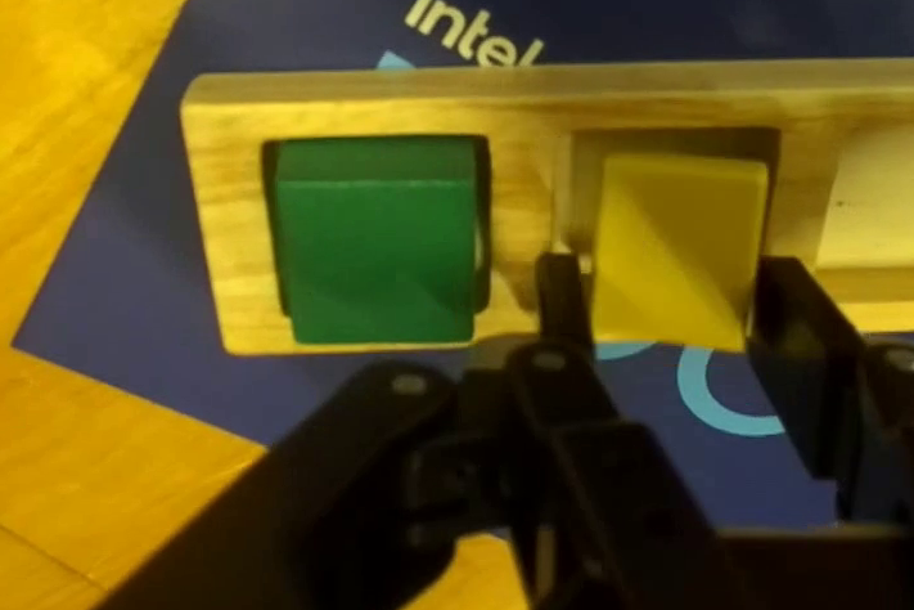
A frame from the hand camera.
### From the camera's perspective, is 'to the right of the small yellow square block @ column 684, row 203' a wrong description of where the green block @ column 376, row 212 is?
Yes

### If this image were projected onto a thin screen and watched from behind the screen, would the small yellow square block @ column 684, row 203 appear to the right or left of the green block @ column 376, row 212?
Left

